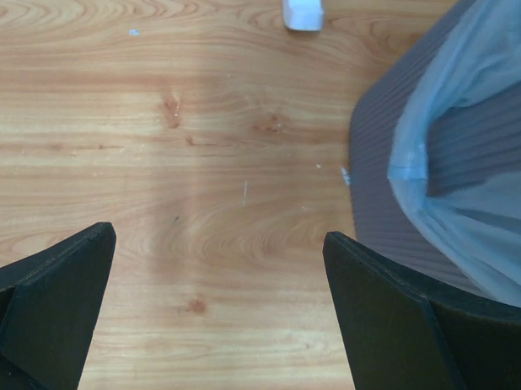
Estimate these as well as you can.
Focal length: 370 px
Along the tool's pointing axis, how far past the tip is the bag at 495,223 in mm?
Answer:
7
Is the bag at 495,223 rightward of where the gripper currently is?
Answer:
yep
